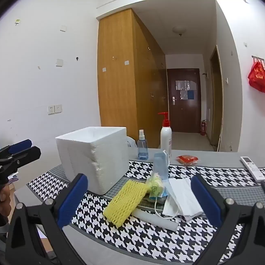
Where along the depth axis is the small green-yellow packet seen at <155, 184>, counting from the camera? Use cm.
roughly 25.7 cm
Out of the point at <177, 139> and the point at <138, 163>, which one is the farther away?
the point at <177, 139>
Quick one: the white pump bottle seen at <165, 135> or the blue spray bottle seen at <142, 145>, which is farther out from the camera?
the blue spray bottle
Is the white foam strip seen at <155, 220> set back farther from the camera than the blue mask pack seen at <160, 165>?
no
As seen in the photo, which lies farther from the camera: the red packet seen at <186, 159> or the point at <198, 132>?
the point at <198, 132>
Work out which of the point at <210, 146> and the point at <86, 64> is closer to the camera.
the point at <86, 64>
